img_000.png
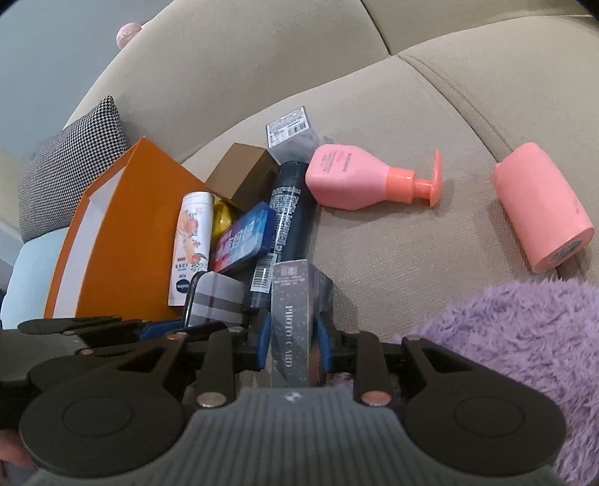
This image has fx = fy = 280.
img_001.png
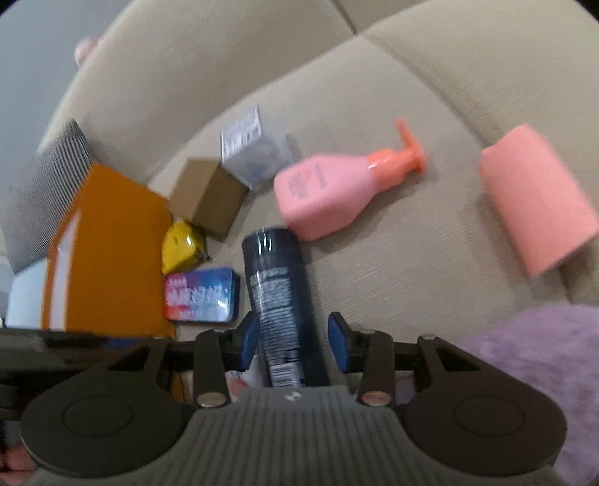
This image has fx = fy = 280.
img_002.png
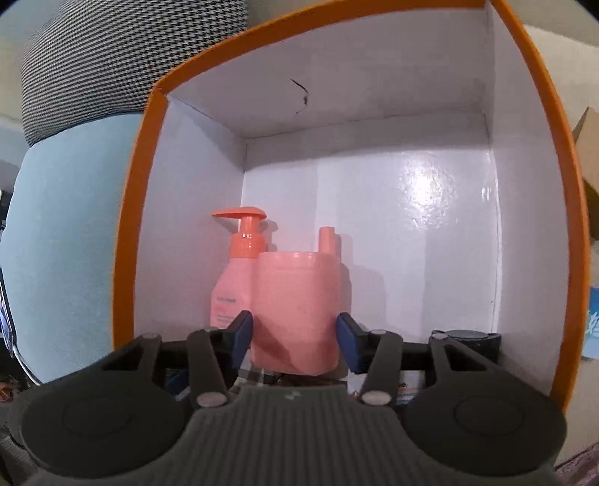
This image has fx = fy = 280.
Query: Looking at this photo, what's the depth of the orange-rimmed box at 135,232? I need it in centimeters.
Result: 16.8 centimetres
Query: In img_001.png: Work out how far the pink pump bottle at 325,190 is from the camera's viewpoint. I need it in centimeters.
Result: 18.3 centimetres
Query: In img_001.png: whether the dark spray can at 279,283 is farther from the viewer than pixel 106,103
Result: No
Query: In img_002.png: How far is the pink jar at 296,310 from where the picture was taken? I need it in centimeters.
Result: 14.2 centimetres
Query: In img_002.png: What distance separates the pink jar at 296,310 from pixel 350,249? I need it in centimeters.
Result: 7.8 centimetres
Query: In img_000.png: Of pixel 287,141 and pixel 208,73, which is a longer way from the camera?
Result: Pixel 208,73
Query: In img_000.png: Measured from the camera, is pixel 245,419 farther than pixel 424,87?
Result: No
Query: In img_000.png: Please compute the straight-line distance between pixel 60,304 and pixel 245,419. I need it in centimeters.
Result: 42.2 centimetres
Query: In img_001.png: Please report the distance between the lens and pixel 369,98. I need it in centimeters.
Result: 24.2 centimetres
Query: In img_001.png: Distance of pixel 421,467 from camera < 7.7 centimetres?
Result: Yes
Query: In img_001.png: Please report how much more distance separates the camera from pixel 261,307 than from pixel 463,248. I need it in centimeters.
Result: 3.2 centimetres
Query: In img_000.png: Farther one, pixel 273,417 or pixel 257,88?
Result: Pixel 257,88
